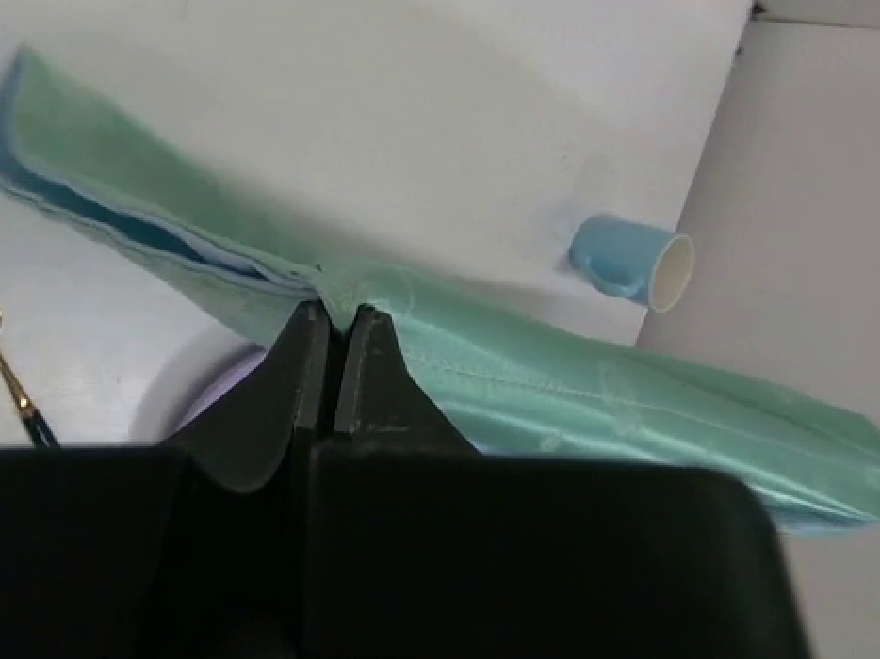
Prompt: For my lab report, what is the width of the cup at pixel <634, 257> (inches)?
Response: About 3.1 in across.

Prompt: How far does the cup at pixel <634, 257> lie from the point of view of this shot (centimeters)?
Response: The depth is 73.1 cm.

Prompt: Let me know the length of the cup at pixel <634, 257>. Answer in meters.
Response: Estimated 0.127 m.

